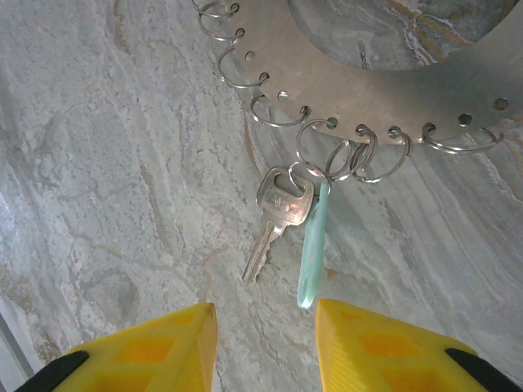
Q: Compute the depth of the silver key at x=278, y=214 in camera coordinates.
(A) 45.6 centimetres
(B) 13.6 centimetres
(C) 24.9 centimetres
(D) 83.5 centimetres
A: B
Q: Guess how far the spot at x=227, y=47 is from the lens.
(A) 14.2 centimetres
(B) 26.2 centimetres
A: A
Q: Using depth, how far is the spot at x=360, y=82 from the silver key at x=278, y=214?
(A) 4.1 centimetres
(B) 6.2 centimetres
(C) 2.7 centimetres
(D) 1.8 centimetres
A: B
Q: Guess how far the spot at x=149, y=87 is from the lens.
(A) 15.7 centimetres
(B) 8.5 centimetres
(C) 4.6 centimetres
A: A
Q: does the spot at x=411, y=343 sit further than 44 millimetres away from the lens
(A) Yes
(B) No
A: A
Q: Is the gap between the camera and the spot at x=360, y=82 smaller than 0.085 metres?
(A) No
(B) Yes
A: A
